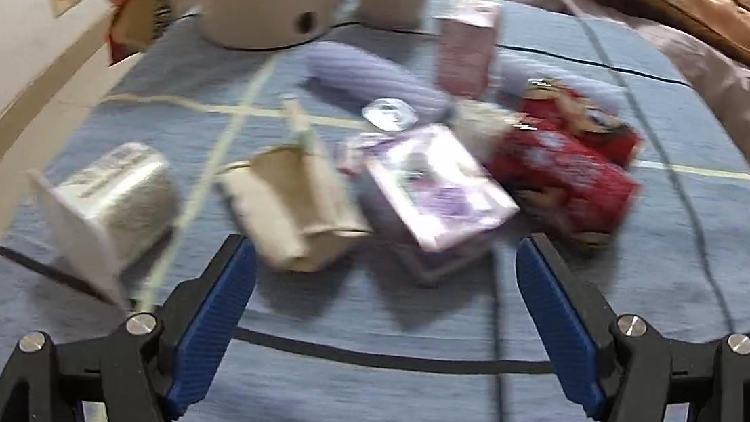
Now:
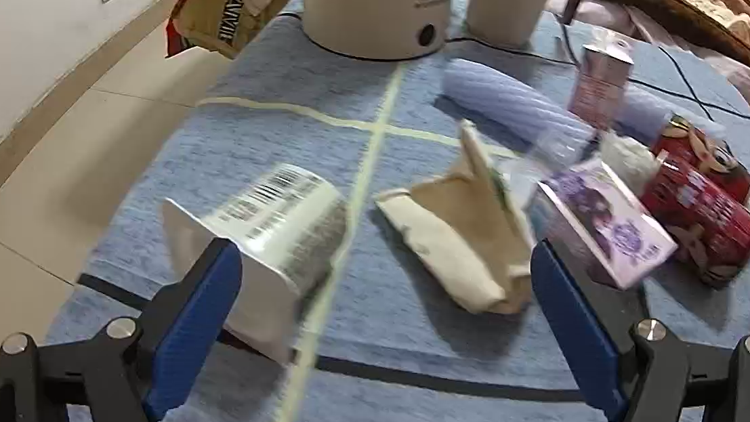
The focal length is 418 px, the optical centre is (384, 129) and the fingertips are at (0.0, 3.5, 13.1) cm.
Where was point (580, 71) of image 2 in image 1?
[441, 41]
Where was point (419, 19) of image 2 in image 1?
[295, 8]
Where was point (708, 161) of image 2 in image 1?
[581, 122]
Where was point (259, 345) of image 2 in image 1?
[104, 293]
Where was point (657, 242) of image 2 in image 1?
[491, 206]
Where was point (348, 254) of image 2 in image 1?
[192, 221]
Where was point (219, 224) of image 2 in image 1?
[63, 190]
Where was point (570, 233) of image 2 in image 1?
[379, 197]
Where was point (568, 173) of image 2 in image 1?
[394, 139]
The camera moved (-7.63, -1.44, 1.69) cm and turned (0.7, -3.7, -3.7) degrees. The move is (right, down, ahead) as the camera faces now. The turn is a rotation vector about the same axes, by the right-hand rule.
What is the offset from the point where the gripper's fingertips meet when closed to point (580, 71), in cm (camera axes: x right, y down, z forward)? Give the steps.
In image 1: (441, 41)
Lens distortion: too large to triangulate
Depth ~ 26.5 cm
Right of the camera ~ 13.6 cm
Down from the camera ~ -4.0 cm
From the fingertips = (right, down, depth) - fingertips = (13.6, -4.0, 26.5) - (0.0, 3.5, 13.1) = (13.6, -7.5, 13.4) cm
Between the fingers? no
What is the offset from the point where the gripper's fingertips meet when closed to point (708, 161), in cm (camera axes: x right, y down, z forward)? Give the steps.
In image 1: (581, 122)
Lens distortion: too large to triangulate
Depth ~ 21.3 cm
Right of the camera ~ 21.3 cm
Down from the camera ~ 2.1 cm
From the fingertips = (right, down, depth) - fingertips = (21.3, 2.1, 21.3) - (0.0, 3.5, 13.1) = (21.3, -1.4, 8.2) cm
Between the fingers? no
